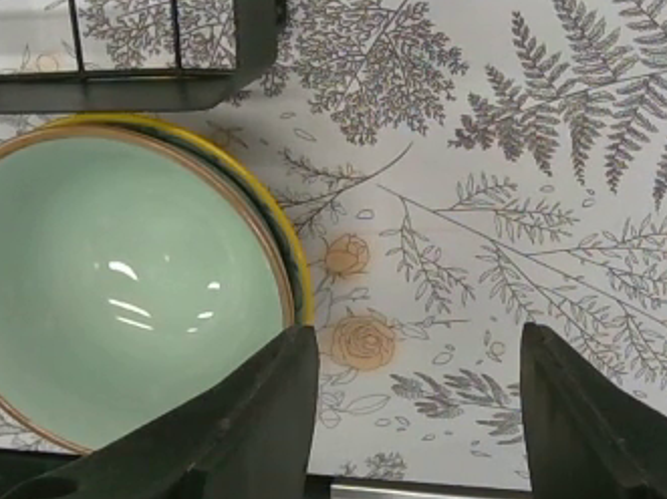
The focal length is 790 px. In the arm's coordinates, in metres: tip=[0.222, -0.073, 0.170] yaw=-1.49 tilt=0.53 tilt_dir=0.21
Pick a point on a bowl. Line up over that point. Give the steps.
Bowl: pixel (107, 276)
Spot straight below the gripper: (454, 146)
Gap right in the image ≈ -0.122 m
Gap up in the image ≈ -0.040 m
Image right, in the arm's axes = (cos(yaw), sin(yaw)) = (cos(-1.49), sin(-1.49)) = (0.081, -0.997)
Image up, in the arm's axes = (-sin(yaw), cos(yaw)) = (0.997, 0.081)
Move = gap right · image right + gap up · image up = -0.122 · (0.081, -0.997) + (-0.040) · (0.997, 0.081) = (-0.050, 0.118) m
Target = tip + move = (0.222, -0.073) + (-0.050, 0.118) = (0.172, 0.045) m
Distance to move = √((-0.050)² + 0.118²) = 0.128 m
Already lined up (within 0.02 m)? 0.128 ≥ 0.02, so no
